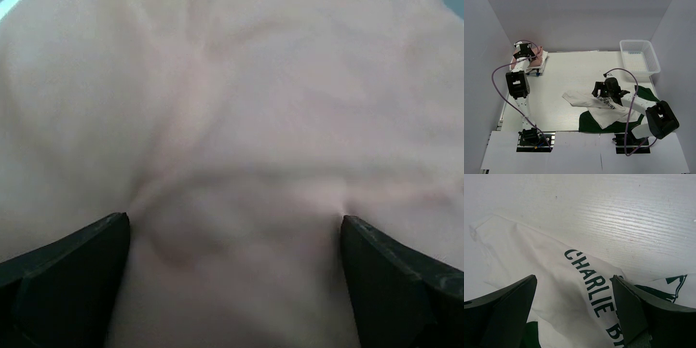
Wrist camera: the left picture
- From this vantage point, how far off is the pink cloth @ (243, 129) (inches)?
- About 5.2 inches.
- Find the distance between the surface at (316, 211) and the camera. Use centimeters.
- The camera is 13.2 centimeters from the surface at (316, 211).
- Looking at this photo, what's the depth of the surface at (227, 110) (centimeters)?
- Close to 13.6 centimeters.
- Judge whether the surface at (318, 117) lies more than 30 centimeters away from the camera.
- No.
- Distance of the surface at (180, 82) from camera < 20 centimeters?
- Yes.
